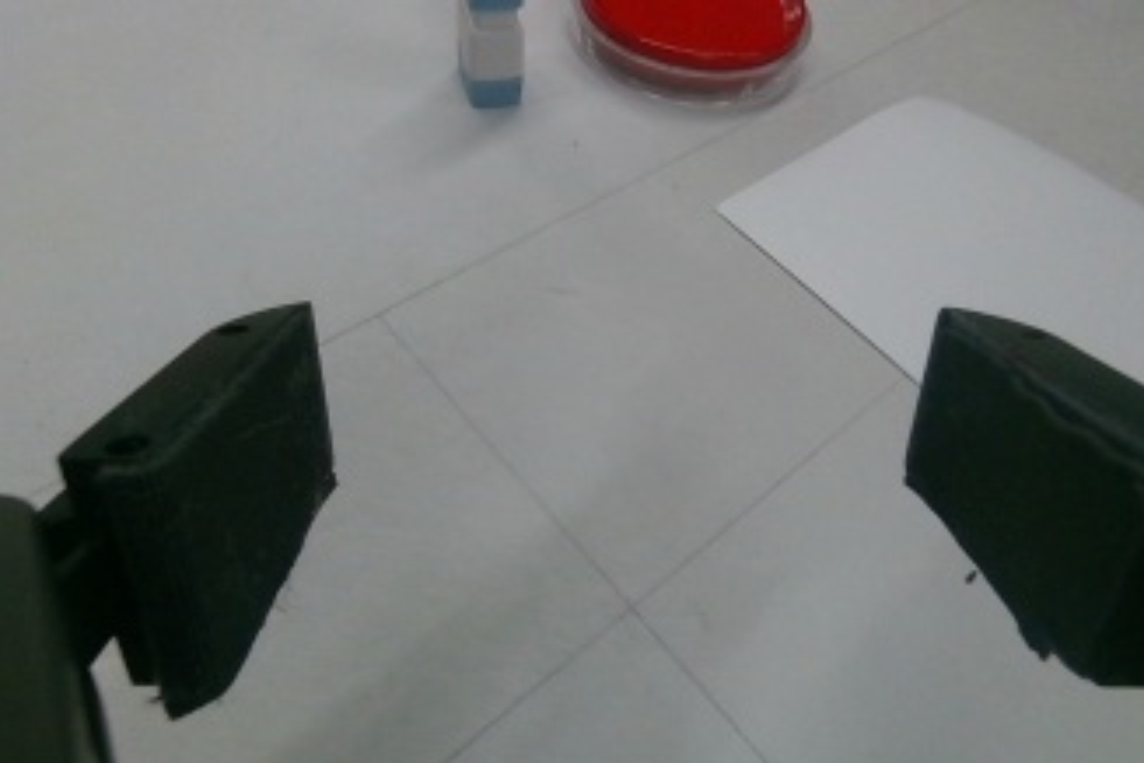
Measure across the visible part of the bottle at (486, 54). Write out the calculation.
Real span ≈ 1.8 cm
Opposite edges: (460, 54), (523, 54)
Apparent span = 523 − 460 = 63 px
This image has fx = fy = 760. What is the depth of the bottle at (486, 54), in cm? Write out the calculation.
Depth = focal length × real span / apparent span = 760 × 1.8 / 63 = 21.7 cm
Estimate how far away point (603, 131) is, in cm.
22.7
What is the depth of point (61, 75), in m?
0.215
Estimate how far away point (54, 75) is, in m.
0.215
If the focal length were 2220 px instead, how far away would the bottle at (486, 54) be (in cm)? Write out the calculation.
Depth = focal length × real span / apparent span = 2220 × 1.8 / 63 = 63.4 cm
